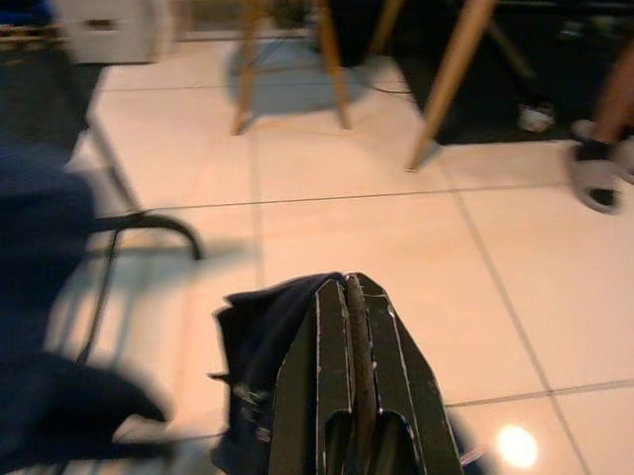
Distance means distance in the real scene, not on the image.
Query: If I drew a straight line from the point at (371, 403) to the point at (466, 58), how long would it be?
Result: They're about 100.2 cm apart.
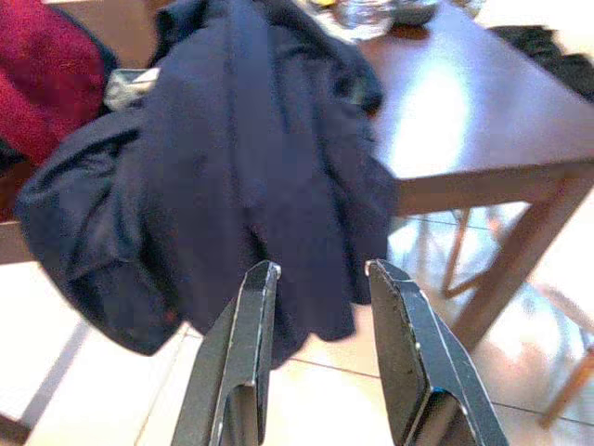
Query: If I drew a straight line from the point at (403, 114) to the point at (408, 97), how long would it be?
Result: They're about 4.0 cm apart.
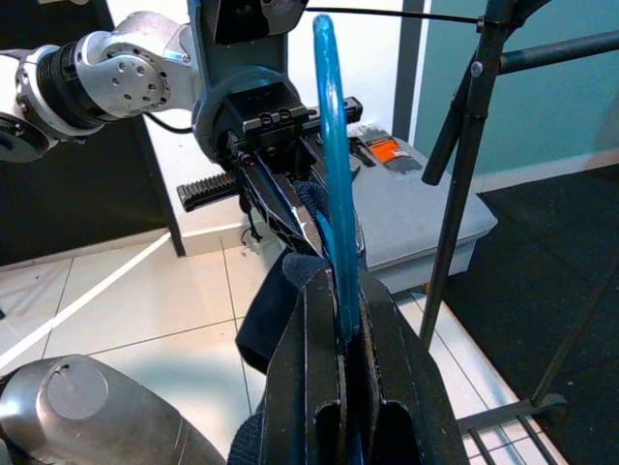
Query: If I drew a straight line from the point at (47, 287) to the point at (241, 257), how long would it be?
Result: They're about 60.4 cm apart.
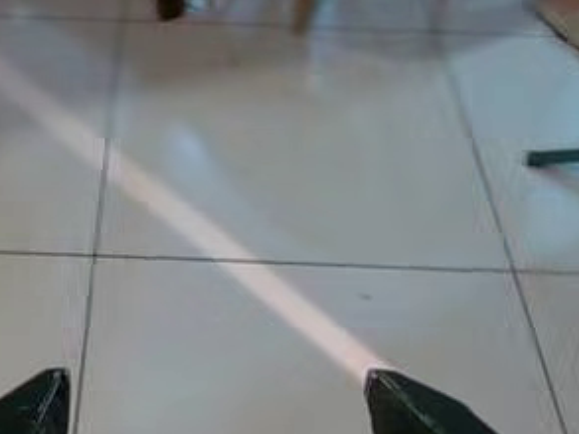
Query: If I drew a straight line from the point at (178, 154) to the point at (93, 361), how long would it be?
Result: They're about 37.3 cm apart.
